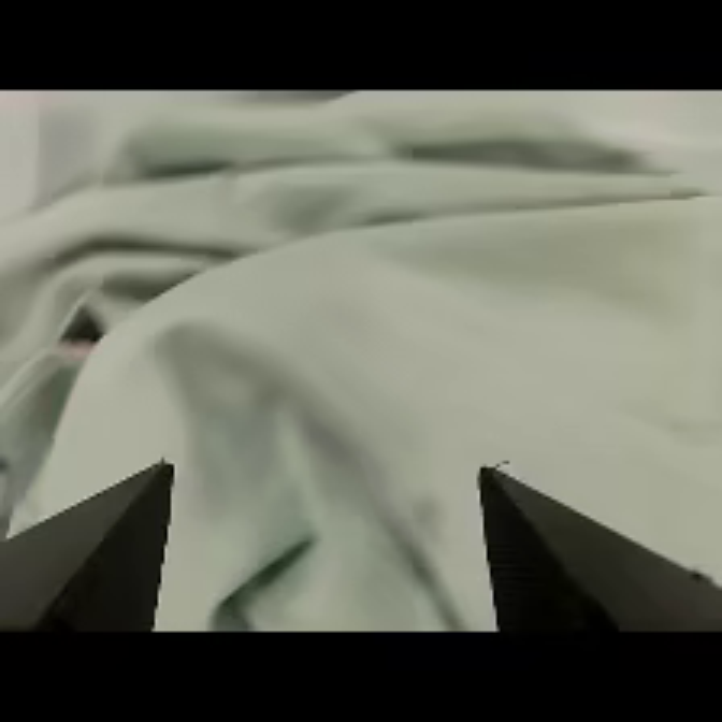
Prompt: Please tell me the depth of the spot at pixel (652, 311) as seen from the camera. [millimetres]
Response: about 302 mm

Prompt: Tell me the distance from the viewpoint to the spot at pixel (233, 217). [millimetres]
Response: about 303 mm

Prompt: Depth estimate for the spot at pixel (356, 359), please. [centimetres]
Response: about 30.0 cm

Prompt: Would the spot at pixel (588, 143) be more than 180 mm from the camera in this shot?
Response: yes

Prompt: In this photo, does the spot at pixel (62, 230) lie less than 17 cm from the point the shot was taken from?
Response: no

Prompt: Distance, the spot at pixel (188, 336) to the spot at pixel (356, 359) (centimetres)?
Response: about 6.5 cm

